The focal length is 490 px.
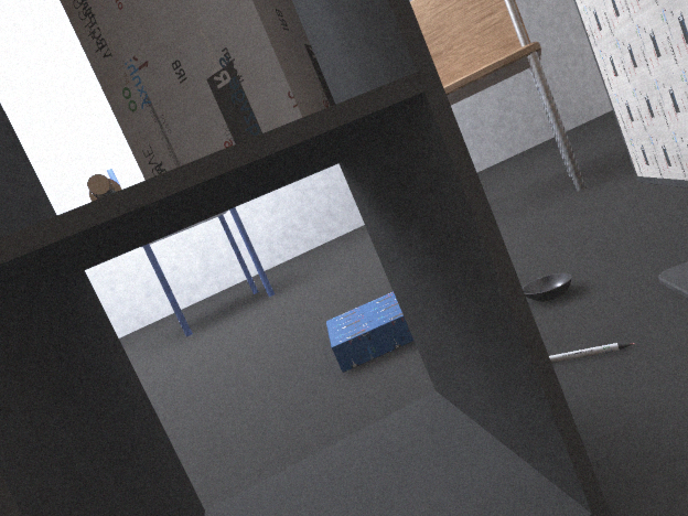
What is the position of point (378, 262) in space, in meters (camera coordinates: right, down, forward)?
(0.126, 0.018, 1.775)

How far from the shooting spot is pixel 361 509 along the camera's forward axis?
419 millimetres

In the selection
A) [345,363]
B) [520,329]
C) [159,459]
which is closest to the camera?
[520,329]

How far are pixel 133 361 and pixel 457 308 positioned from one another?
6.185 ft

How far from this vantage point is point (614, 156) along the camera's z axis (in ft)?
6.18

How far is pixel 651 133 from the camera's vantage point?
681 mm

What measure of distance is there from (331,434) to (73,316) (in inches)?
13.08

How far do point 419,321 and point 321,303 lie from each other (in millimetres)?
979

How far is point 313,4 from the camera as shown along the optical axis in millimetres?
399

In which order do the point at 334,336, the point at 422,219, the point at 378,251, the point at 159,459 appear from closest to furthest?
the point at 422,219, the point at 159,459, the point at 378,251, the point at 334,336

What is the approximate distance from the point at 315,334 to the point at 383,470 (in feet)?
2.23

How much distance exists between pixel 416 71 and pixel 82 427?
33.0cm

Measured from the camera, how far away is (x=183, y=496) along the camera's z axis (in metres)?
0.48

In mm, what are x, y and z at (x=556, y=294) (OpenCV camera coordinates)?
(311, 54, 718)

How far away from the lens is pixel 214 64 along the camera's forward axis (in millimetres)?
334

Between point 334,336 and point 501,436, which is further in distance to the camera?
point 334,336

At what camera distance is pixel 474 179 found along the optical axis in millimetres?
292

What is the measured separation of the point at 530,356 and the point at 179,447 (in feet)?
2.19

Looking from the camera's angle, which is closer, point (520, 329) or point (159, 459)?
point (520, 329)

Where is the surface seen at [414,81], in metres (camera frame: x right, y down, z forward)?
(0.040, -0.102, 0.283)

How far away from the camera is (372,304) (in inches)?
38.31

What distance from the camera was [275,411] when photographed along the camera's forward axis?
2.510ft

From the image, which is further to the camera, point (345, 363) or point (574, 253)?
point (574, 253)
